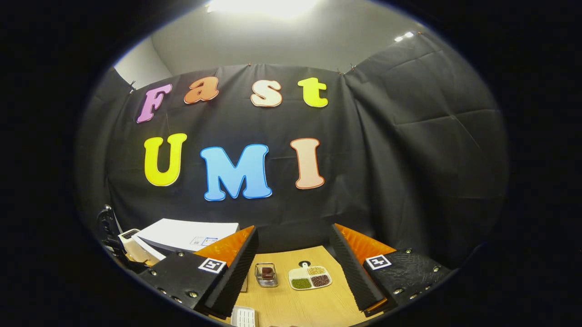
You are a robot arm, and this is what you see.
distance from camera to the surface at (388,195) ... 23.6 inches
the surface at (362,160) distance from viewpoint ... 30.7 inches
point-to-point distance the surface at (362,160)–the surface at (355,69) ... 31.3 inches
range offset the surface at (327,143) behind the surface at (408,199) ... 13.1 inches
